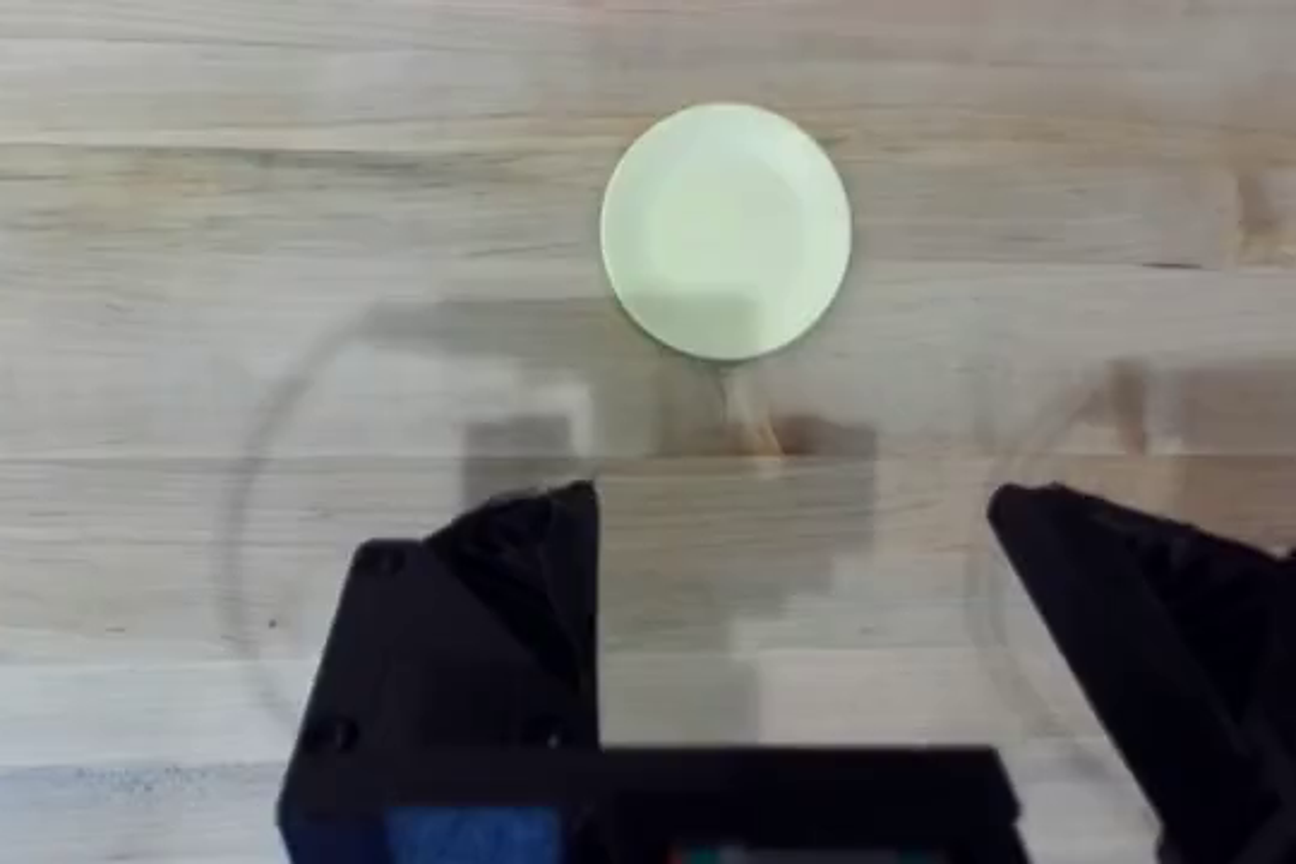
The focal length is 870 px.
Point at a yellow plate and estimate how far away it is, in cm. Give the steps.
Location: (726, 214)
Opposite edges: (726, 104), (726, 358)
Size in the image = 358 - 104 = 254 px
True size ~ 11.6 cm
Distance = focal length * true size / size in the image = 870 * 11.6 / 254 = 39.7 cm
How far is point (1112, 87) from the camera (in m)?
0.414
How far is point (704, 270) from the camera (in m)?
0.404
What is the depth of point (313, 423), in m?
0.397
